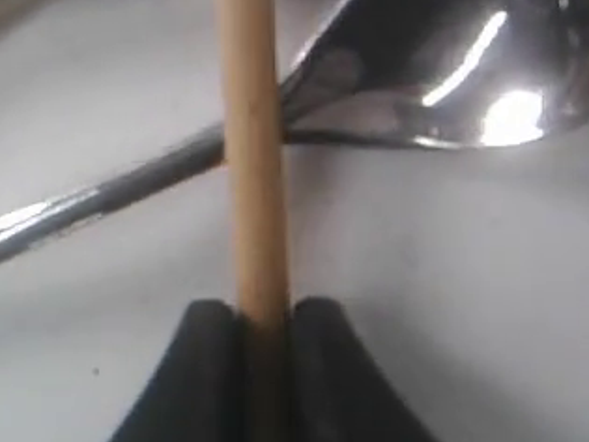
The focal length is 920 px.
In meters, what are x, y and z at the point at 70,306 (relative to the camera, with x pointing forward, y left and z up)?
(0.145, 0.036, -0.013)

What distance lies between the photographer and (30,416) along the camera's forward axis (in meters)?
0.149

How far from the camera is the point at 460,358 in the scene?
0.139 meters

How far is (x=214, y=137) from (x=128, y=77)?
1.7 centimetres

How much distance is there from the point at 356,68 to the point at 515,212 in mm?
33

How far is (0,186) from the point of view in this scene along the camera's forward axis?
0.142m

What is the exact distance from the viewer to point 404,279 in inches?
5.44

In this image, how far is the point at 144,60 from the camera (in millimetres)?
137

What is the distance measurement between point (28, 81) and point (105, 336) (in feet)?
0.136

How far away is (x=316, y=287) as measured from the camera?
13.9cm

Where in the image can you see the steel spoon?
(494,12)

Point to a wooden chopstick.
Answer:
[240,51]

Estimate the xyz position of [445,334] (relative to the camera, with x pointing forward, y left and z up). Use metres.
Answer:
(0.139, -0.022, -0.017)

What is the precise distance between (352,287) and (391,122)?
0.093ft

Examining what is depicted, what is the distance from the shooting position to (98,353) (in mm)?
146

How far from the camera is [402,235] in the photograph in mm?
137
